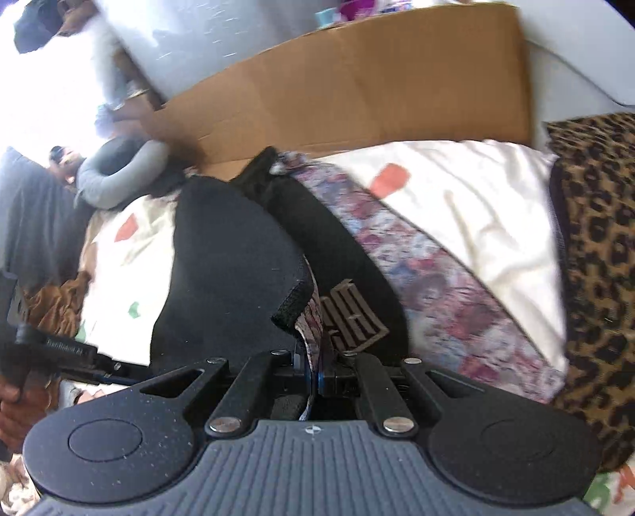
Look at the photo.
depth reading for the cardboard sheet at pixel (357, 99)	37.6 centimeters.
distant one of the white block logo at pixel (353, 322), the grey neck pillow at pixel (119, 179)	The grey neck pillow.
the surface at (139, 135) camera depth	65.4 centimeters.
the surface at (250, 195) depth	44.4 centimeters.
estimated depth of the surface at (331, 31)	28.9 centimeters.
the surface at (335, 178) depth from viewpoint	38.1 centimeters.
